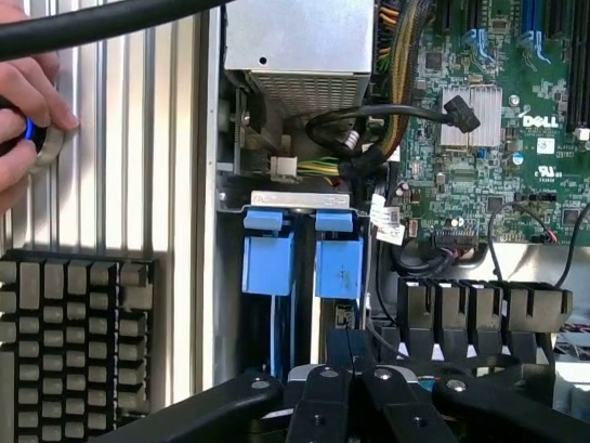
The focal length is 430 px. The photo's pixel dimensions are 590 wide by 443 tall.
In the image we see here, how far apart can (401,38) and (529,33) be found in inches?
5.04

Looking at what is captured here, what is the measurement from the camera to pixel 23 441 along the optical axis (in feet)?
1.138

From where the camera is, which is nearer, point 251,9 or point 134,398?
point 251,9

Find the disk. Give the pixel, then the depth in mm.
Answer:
(340,271), 193 mm

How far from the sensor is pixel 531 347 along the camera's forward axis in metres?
0.247

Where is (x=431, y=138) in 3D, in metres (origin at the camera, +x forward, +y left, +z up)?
(0.322, -0.105, 0.064)

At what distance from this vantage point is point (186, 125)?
354 mm

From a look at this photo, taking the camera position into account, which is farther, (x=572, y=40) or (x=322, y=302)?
(x=572, y=40)

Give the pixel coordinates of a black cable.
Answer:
[131,14]

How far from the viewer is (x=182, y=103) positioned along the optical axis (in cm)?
35.4

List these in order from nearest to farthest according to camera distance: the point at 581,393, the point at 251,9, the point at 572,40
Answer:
the point at 251,9 → the point at 581,393 → the point at 572,40

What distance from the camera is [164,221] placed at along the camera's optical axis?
0.359 meters

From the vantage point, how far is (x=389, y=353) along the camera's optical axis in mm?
249

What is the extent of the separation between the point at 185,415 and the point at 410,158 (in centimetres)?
27.4

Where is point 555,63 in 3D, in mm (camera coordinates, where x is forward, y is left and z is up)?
(311, -197, 120)

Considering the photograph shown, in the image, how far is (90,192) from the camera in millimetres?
365

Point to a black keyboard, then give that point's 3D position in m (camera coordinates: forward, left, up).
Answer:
(70, 360), at (0.337, 0.175, -0.108)

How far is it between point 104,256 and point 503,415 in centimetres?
32.9

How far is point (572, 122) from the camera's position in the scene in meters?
0.308

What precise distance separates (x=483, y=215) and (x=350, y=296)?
181mm
